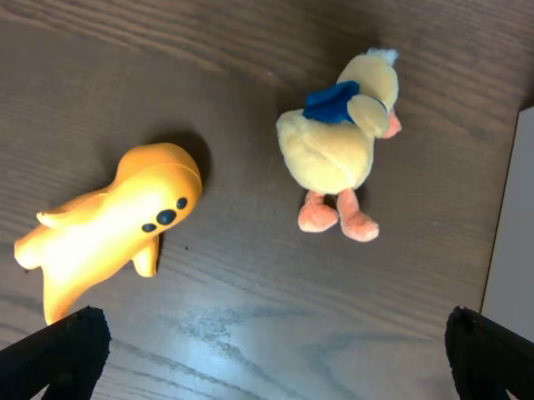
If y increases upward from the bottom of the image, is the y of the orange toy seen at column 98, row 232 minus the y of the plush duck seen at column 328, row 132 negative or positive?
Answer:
Negative.
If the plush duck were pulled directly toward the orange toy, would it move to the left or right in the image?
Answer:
Left.
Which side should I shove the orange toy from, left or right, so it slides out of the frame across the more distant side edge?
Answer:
Left.
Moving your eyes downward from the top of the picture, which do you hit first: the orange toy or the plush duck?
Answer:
The plush duck.
